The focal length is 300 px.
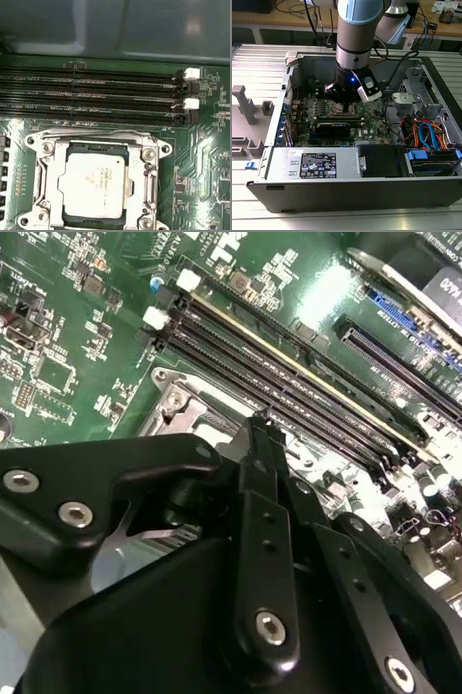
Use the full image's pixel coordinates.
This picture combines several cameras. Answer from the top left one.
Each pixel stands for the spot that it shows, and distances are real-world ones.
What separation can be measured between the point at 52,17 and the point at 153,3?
0.193 feet

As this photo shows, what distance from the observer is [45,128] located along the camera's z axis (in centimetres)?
20.9

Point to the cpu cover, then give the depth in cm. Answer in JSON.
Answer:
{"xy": [44, 182], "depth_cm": 19.7}

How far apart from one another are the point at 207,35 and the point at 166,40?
0.95 inches

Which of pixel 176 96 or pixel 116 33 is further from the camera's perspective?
pixel 176 96

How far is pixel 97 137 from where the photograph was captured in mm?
210

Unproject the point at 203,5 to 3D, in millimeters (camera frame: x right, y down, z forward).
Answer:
(43, -54, 158)

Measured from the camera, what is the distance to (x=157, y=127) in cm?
21.6

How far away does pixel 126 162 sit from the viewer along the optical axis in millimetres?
204

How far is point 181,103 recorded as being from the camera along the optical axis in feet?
0.68

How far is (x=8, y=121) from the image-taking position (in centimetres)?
20.8

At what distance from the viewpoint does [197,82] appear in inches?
8.20

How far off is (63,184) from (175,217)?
0.08 metres

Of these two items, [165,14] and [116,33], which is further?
[116,33]

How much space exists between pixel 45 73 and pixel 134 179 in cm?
9.7

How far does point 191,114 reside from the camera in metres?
0.20

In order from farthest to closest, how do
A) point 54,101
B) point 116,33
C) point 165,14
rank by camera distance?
point 54,101 > point 116,33 > point 165,14

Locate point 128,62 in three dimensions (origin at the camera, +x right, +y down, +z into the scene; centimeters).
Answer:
(0.9, -3.7, 22.2)
